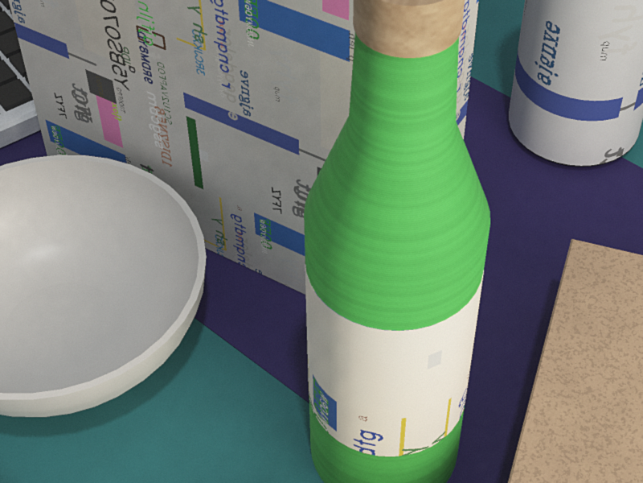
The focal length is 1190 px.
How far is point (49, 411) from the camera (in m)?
0.460
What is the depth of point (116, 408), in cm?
50.1
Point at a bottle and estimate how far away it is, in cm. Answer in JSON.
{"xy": [395, 256], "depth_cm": 35.9}
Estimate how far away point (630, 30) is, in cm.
52.7
